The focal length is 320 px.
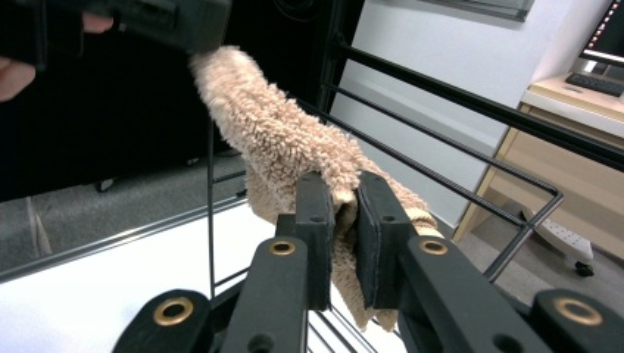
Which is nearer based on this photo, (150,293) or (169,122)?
(150,293)

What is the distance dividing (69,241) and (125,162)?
15.04 inches

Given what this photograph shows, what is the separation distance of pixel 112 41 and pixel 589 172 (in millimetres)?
1686

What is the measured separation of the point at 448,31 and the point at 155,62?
1142mm

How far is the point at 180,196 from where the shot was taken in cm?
151.0

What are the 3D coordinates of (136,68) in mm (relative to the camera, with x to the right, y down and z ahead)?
(-672, -415, 1219)

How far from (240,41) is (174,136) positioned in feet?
1.731

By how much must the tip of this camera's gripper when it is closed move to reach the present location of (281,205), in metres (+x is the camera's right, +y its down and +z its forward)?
(-0.022, 0.006, 0.032)

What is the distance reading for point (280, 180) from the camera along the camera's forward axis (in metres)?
0.133

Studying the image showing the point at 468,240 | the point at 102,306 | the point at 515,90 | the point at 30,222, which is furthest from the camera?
the point at 468,240

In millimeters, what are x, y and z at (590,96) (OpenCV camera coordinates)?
(908, -260, 1032)

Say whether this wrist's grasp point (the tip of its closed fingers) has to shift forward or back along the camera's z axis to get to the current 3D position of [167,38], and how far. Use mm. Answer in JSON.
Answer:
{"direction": "forward", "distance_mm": 26}

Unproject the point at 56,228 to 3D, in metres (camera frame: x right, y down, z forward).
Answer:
(-0.993, 0.204, 1.237)

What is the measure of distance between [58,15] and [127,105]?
51.52 inches

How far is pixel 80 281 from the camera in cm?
37.2

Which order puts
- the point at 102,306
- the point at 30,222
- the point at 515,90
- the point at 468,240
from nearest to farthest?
1. the point at 102,306
2. the point at 515,90
3. the point at 30,222
4. the point at 468,240

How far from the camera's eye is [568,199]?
1.105m

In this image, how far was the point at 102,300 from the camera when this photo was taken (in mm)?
357

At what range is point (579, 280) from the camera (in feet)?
4.501

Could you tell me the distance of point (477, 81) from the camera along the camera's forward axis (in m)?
1.185

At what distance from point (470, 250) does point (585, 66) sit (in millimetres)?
897

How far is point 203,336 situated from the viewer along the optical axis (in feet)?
0.164

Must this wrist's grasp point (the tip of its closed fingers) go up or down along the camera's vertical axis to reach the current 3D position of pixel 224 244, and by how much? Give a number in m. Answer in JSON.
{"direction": "down", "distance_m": 0.091}

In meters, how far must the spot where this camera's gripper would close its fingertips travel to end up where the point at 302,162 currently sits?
0.019

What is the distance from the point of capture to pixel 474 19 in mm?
1139

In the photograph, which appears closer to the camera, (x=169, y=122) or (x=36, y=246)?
(x=36, y=246)

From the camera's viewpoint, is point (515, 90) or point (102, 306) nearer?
point (102, 306)
